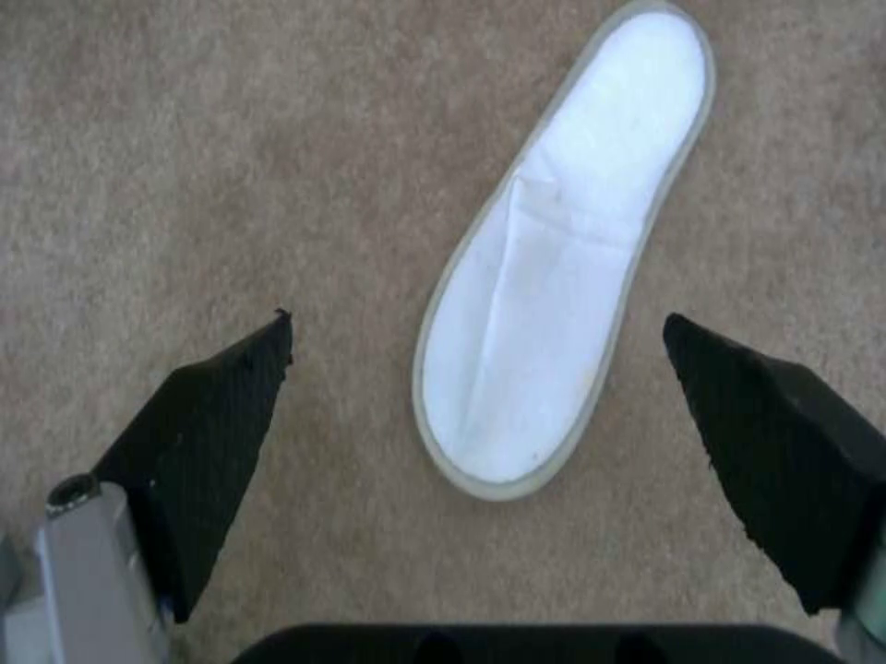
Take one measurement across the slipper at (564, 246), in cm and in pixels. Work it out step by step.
Physical size ≈ 9.9 cm
Edge pixels: (478, 213), (633, 273)
Apparent size = √((633 - 478)² + (273 - 213)²) = 166 px
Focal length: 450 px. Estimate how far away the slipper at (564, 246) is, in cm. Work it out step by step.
Depth = focal length · physical size / apparent size = 450 · 9.9 / 166 = 26.8 cm
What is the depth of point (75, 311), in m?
0.32
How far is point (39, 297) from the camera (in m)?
0.33
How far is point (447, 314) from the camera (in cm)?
27.0
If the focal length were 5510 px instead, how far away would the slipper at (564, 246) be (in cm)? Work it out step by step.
Depth = focal length · physical size / apparent size = 5510 · 9.9 / 166 = 328.6 cm
